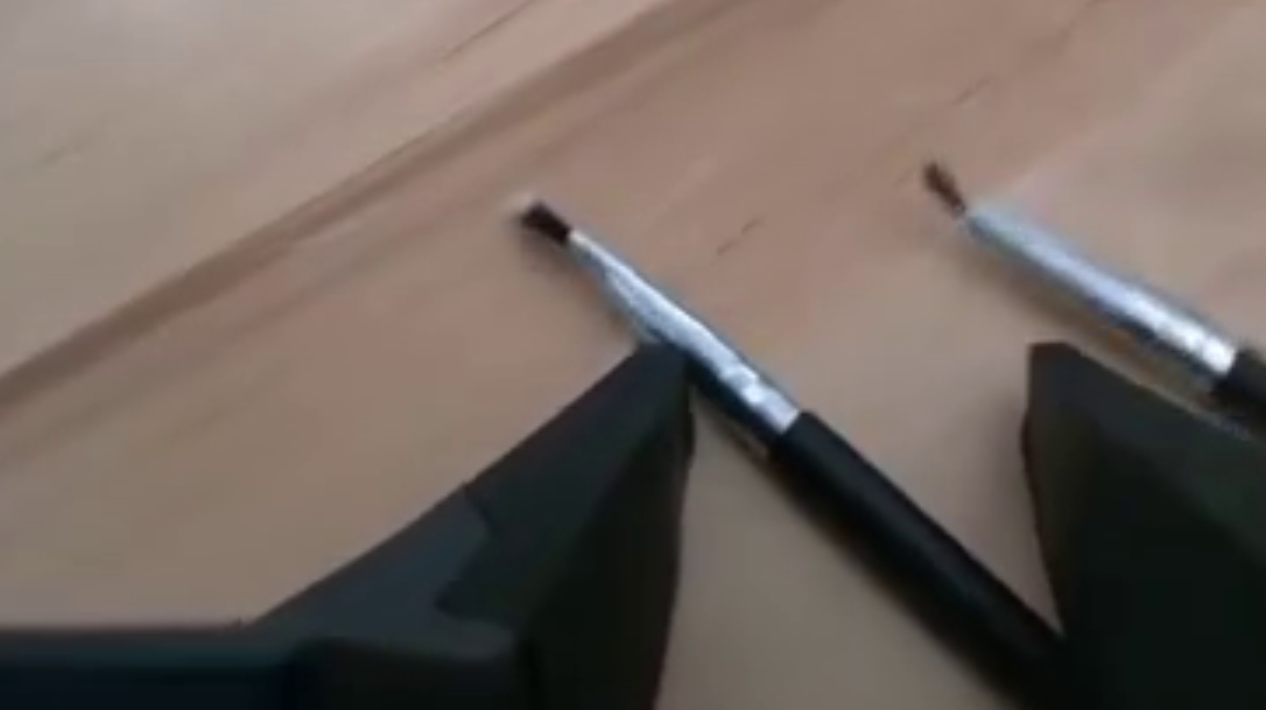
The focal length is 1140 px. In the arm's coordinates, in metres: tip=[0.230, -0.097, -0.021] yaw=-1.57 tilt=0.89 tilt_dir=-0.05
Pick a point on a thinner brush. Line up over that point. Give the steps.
Thinner brush: pixel (928, 568)
Going straight down, the gripper lands at: (859, 410)
Offset right in the picture ≈ 0.005 m
Offset up in the picture ≈ -0.016 m
Picture right, in the arm's axes = (cos(yaw), sin(yaw)) = (cos(-1.57), sin(-1.57)) = (0.001, -1.000)
Picture up, in the arm's axes = (-sin(yaw), cos(yaw)) = (1.000, 0.001)
Move = offset right × picture right + offset up × picture up = 0.005 × (0.001, -1.000) + (-0.016) × (1.000, 0.001) = (-0.016, -0.005) m
Goal = tip + move = (0.230, -0.097) + (-0.016, -0.005) = (0.214, -0.102) m
Length of the move = √((-0.016)² + (-0.005)²) = 0.017 m
Lined up before moving (within 0.02 m)? 0.017 < 0.02, so yes
